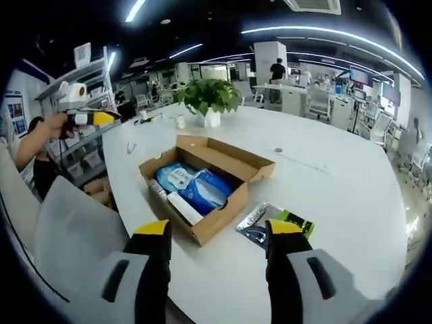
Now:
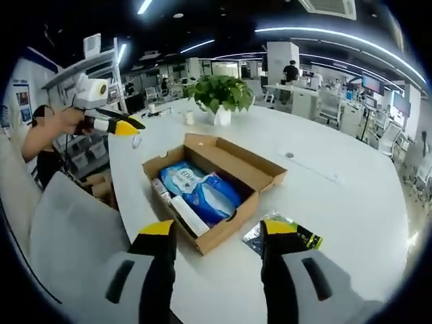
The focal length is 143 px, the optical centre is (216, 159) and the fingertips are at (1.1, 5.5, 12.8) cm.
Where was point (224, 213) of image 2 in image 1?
[216, 203]
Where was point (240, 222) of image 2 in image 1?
[233, 212]
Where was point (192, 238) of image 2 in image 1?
[188, 227]
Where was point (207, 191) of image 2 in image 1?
[200, 185]
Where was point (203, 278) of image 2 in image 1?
[201, 267]
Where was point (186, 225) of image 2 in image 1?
[182, 216]
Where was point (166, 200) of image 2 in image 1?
[163, 197]
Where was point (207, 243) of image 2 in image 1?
[203, 232]
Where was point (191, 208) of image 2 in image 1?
[186, 202]
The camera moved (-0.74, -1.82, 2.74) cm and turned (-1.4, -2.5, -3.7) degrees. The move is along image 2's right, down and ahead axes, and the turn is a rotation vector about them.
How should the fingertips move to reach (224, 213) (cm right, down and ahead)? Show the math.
Match in image 1: (216, 203)
Lens distortion: small
Without the rotation = (216, 203) rotated by (1.4, 2.5, 3.7) degrees = (220, 199)
Parallax in y = 199 - 213 = -14 px
Pixels from centre = 199 - 159 = 40 px
Depth = (focal length × move down - pixels from centre × move ahead) / parallax = (143 × (-1.82) - 40 × 2.74) / (-14) = (-260.26 - 109.6) / (-14) = -369.86 / (-14) = 26.4 cm
Right of the camera ≈ 1.5 cm
Down from the camera ≈ 10.4 cm
From the fingertips = (right, down, depth) - fingertips = (1.5, 10.4, 26.4) - (1.1, 5.5, 12.8) = (0.4, 4.9, 13.6) cm
Is that point where the fingertips would close? no
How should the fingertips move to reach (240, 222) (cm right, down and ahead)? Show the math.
Match in image 1: (233, 212)
Lens distortion: too large to triangulate
Estimated depth ≈ 27.6 cm
Right of the camera ≈ 5.1 cm
Down from the camera ≈ 13.2 cm
From the fingertips = (right, down, depth) - fingertips = (5.1, 13.2, 27.6) - (1.1, 5.5, 12.8) = (4.0, 7.7, 14.8) cm
Is that point where the fingertips would close? no
